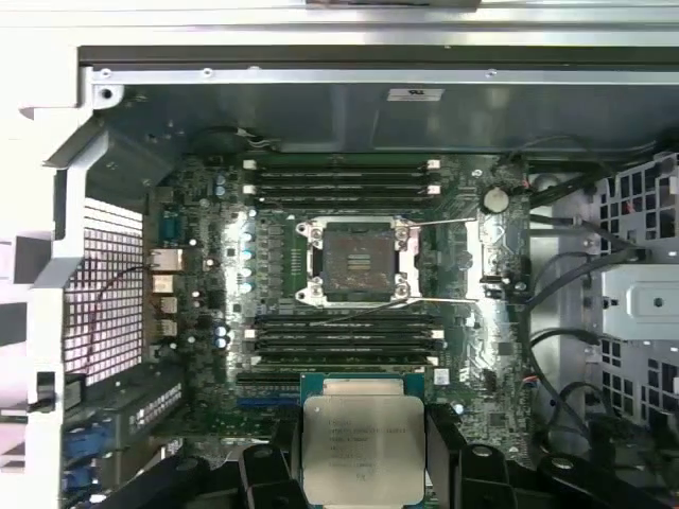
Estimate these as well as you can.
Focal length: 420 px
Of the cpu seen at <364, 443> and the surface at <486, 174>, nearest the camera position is the cpu seen at <364, 443>.
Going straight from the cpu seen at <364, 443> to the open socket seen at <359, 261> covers 215 mm.
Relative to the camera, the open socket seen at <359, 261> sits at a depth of 348 mm.
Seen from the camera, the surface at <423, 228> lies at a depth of 352 mm.
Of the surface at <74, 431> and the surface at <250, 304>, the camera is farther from the surface at <250, 304>.
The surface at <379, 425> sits 143 mm from the camera.
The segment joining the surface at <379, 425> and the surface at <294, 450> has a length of 33 mm.
